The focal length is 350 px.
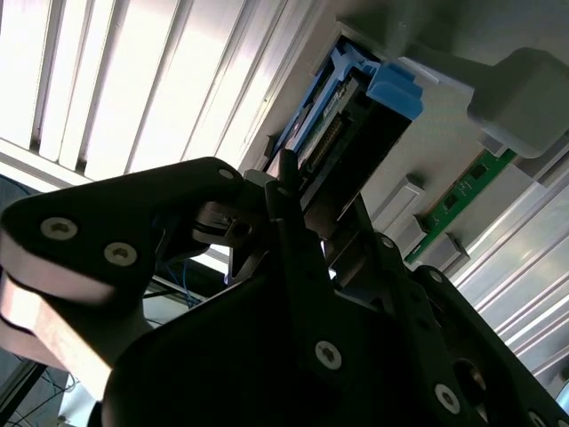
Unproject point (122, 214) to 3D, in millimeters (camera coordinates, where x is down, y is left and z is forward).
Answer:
(1, 36, 79)

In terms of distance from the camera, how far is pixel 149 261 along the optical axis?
0.071 m

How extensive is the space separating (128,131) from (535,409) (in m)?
0.297

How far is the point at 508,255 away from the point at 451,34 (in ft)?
0.670

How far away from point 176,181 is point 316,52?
18.3cm

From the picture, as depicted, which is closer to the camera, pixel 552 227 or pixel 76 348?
pixel 76 348

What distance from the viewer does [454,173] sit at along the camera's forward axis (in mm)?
274

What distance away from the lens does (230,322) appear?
71 millimetres

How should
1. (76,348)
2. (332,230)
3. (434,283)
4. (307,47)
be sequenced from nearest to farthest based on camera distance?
(76,348) → (434,283) → (332,230) → (307,47)

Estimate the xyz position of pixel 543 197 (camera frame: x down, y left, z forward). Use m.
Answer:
(-0.011, -0.215, 0.287)

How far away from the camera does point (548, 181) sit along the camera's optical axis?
0.820 ft

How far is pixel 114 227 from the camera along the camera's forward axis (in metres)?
0.075

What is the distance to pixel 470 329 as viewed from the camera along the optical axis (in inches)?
4.00

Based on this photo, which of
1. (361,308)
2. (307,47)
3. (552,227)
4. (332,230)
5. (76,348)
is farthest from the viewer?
(552,227)

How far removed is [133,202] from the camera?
0.274 feet

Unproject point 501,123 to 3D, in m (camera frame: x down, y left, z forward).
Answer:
(-0.030, -0.075, 0.119)

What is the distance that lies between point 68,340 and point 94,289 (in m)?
0.012

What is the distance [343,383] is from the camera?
0.203 feet

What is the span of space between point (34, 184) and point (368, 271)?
1.072ft

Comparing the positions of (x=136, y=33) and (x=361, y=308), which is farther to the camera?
(x=136, y=33)

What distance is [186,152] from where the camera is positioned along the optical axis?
0.954ft

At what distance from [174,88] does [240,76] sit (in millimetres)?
52
